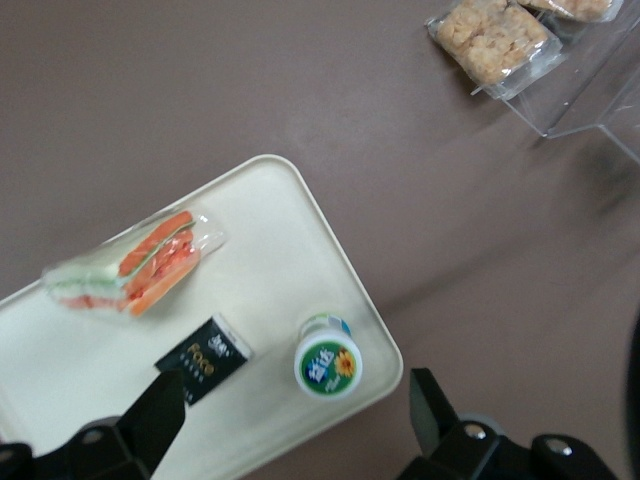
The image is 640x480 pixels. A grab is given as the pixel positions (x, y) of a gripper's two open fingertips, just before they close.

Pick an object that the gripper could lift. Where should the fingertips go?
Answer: [[104, 237], [161, 315]]

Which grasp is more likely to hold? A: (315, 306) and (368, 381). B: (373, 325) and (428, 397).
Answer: A

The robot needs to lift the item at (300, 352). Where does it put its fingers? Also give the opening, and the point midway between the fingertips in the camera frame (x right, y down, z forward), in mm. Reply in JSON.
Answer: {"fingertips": [[283, 359], [369, 351]], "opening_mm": 74, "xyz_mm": [2, 99, 333]}

